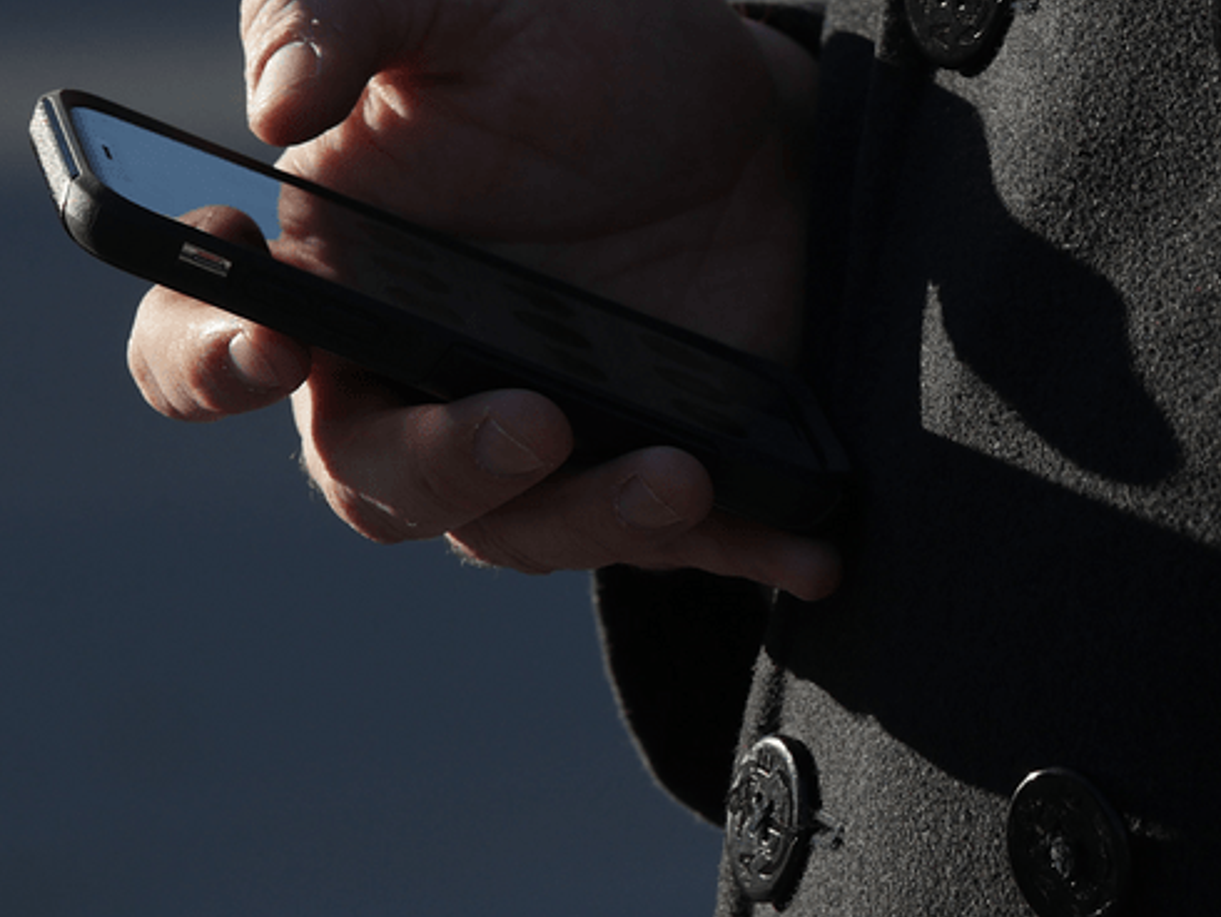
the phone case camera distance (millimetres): 417
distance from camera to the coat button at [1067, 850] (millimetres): 386
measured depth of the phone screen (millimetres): 444
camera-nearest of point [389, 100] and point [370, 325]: point [370, 325]
